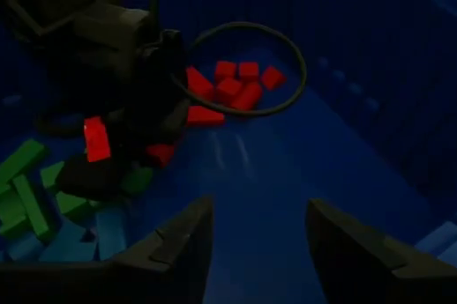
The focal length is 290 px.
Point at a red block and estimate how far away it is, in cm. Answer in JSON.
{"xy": [274, 78], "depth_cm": 46.7}
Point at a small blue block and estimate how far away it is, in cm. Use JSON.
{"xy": [25, 249], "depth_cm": 30.8}
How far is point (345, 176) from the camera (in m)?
0.375
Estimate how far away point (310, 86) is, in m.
0.457
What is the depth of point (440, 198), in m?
0.333
